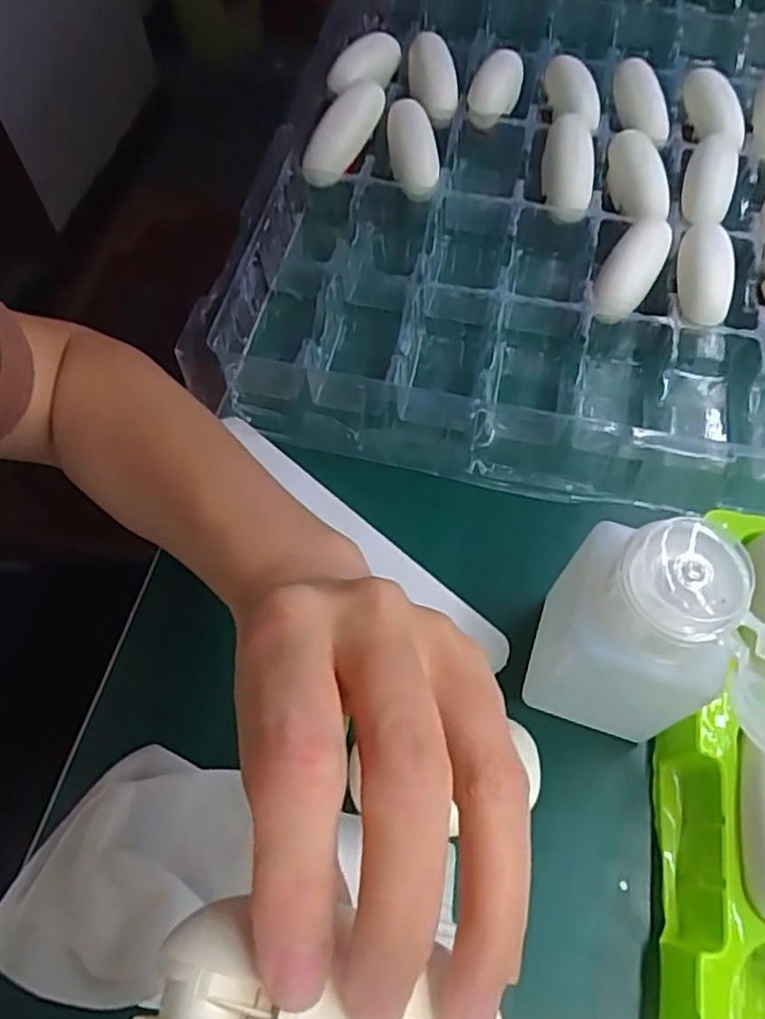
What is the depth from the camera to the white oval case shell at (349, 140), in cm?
40.1
